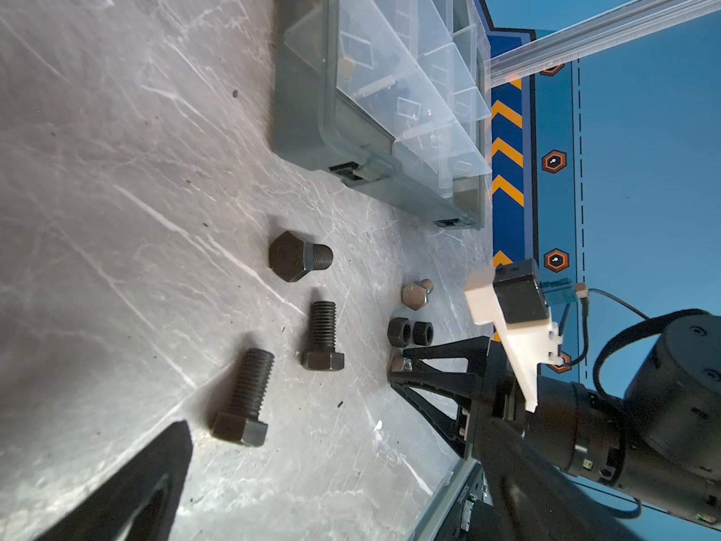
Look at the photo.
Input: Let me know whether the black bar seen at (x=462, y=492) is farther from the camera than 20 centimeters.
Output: Yes.
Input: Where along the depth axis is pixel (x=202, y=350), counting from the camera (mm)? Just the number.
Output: 139
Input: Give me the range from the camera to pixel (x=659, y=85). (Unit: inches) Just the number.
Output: 23.3
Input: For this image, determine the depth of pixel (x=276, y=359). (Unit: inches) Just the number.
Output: 7.0
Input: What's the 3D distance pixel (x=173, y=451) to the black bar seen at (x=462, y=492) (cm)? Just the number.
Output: 49.7
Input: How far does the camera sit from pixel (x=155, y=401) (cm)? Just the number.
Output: 12.2
